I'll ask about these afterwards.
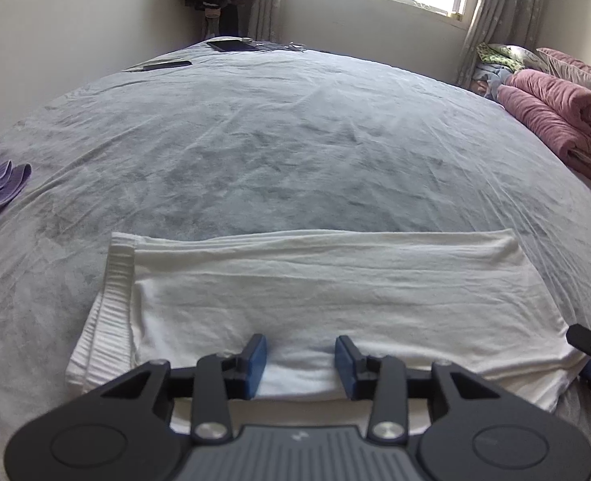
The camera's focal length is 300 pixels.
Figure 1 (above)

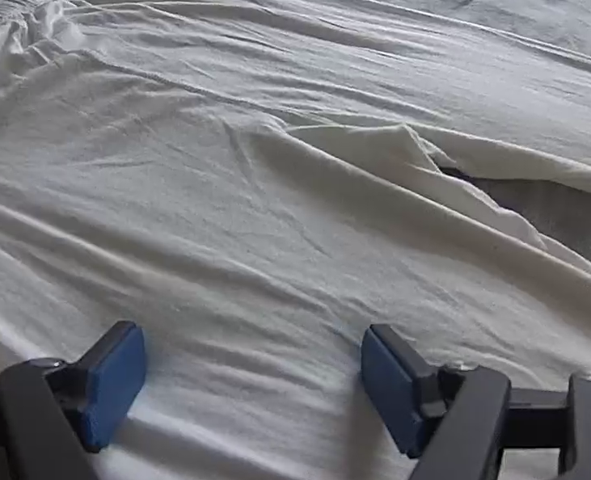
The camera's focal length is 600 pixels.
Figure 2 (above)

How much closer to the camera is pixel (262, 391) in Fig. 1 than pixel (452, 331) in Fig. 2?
0.043 m
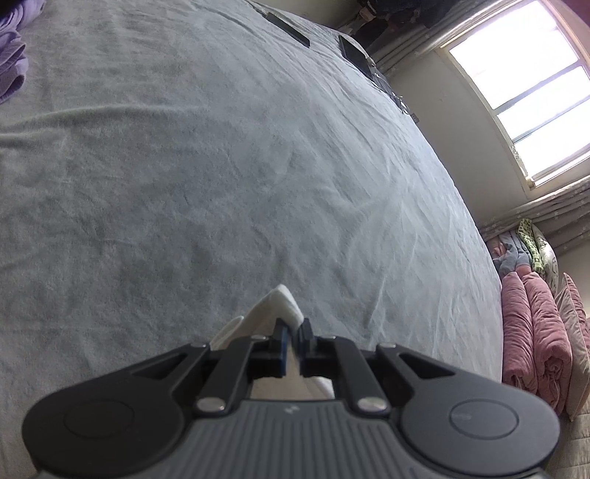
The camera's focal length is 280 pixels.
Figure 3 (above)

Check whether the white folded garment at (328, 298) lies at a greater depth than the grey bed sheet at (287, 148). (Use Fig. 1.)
nope
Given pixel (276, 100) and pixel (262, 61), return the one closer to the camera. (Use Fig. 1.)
pixel (276, 100)
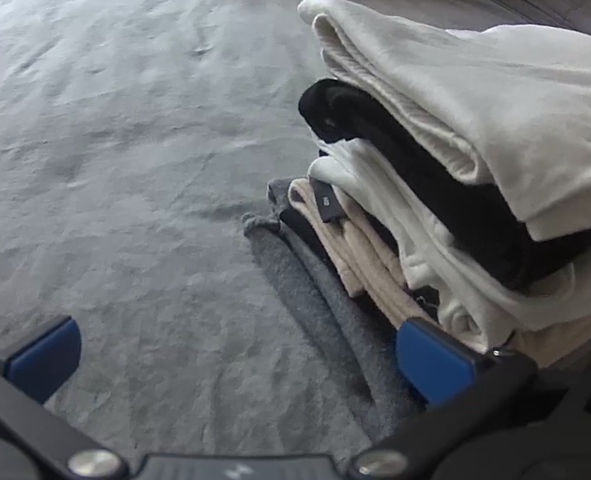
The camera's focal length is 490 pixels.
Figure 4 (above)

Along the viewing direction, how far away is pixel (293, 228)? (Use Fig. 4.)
0.287 m
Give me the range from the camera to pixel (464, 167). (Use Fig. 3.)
1.838 m
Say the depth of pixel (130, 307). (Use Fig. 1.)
0.155 m
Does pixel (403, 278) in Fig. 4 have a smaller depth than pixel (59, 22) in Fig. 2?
yep
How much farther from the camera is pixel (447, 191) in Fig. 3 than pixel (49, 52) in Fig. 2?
0.670 m
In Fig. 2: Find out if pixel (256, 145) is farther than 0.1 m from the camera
yep
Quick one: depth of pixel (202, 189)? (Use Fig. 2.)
0.211 m
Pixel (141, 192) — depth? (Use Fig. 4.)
0.322 m
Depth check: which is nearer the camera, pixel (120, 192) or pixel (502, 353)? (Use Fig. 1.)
pixel (502, 353)
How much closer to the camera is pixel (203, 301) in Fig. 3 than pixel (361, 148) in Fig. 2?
0.035 m
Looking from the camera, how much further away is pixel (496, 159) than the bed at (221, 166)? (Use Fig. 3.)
1.412 m
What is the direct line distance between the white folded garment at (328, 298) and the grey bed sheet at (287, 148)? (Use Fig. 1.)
0.227 m
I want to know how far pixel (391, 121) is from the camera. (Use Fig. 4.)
0.176 m
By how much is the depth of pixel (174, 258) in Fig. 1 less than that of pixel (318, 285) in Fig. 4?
0.089 m
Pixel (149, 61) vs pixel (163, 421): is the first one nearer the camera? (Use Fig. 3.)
nope
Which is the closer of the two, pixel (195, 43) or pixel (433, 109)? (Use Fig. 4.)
pixel (433, 109)
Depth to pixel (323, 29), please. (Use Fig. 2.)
0.324 m
